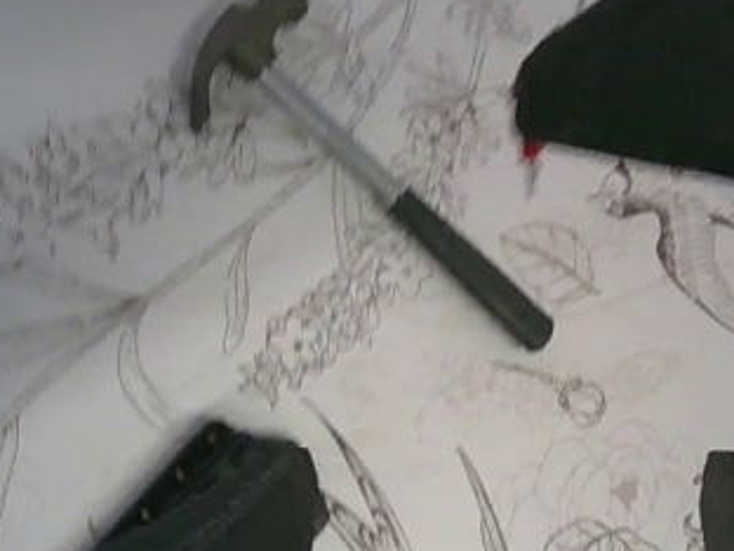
Along the camera's viewing axis, the hammer at [438, 243] is 351 mm out.
Measured from the camera, the point at [97, 111] is 329 mm away.
The z-distance from the camera to the point at [509, 257] is 374 mm.
The estimated depth of the point at [525, 330] from the camera is 355 mm.
A string stretched from the point at [692, 352] to the hammer at [438, 243] would measure 135 mm.
Comparing the point at [692, 352] and the point at [222, 422], the smaller distance from the camera belongs to the point at [222, 422].
The point at [1, 43] lies at roughly 324 mm from the camera.
The point at [488, 189] sits 378 mm from the camera.
